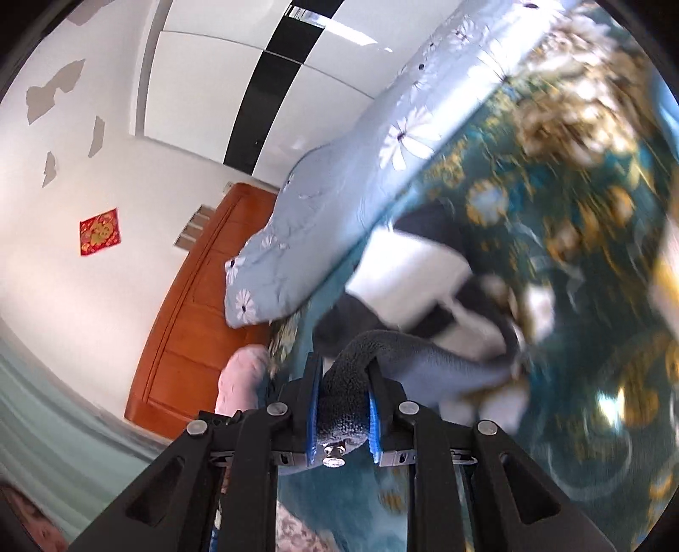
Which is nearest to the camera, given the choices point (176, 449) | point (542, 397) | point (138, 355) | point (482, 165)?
point (176, 449)

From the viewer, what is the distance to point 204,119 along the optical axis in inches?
61.10

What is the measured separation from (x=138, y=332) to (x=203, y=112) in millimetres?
1698

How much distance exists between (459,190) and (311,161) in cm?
131.5

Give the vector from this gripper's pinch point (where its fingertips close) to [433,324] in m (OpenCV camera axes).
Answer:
(0.099, -0.002, 0.130)

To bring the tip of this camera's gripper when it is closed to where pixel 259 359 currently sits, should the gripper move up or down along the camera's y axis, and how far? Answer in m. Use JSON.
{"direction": "down", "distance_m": 0.150}

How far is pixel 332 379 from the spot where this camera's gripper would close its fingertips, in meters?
0.027

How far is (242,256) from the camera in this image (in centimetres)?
123.6

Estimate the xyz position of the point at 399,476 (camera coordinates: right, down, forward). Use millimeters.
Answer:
(73, 218, 243)

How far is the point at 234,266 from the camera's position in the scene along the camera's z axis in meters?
1.227

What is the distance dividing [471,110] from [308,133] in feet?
5.213

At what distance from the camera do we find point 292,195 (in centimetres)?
132.4

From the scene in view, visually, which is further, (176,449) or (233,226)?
(233,226)

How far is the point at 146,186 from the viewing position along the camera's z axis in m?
1.500

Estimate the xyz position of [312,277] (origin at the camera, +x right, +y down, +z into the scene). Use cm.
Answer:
(-8.3, -4.6, 85.6)

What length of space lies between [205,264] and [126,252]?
2.055ft

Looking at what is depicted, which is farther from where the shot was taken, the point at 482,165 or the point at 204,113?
the point at 204,113

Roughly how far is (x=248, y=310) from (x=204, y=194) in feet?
4.079

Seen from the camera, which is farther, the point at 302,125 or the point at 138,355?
the point at 302,125

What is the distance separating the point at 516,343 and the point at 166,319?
4.684 feet

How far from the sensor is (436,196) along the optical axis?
0.414 meters

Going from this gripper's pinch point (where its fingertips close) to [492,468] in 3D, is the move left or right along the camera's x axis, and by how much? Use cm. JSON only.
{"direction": "right", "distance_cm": 3.9}

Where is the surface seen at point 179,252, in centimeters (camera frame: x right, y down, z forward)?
(-103.9, -25.8, 146.3)

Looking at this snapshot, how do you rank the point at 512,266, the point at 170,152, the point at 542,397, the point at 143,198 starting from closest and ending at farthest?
the point at 542,397 < the point at 512,266 < the point at 143,198 < the point at 170,152

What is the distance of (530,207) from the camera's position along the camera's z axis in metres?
0.216

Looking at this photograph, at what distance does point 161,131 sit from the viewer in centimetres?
160.7

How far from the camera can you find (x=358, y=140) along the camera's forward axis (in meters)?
1.007
